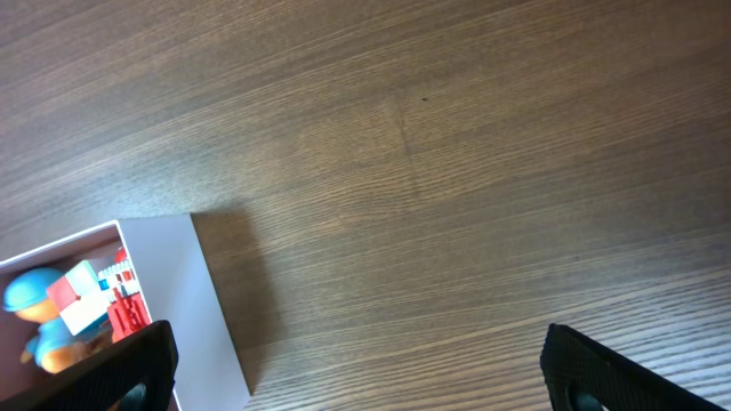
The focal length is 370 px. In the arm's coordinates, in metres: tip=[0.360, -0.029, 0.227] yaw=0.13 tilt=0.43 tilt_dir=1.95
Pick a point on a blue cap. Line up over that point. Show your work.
Blue cap: at (26, 295)
Spot straight below the gripper: (392, 239)
Error right in the picture: about -0.326 m
Error up in the picture: about -0.054 m
Picture right, in the arm's axes = (cos(yaw), sin(yaw)) = (cos(0.13), sin(0.13)) = (0.992, 0.130)
Picture up, in the arm's axes = (-sin(yaw), cos(yaw)) = (-0.130, 0.992)
Move = error right * picture right + error up * picture up = -0.326 * (0.992, 0.130) + (-0.054) * (-0.130, 0.992) = (-0.316, -0.096) m
Goal = tip + move = (0.360, -0.029) + (-0.316, -0.096) = (0.044, -0.125) m
Distance to move = sqrt((-0.316)^2 + (-0.096)^2) = 0.330 m
Lined up before the move (within 0.02 m)? 0.330 >= 0.02, so no
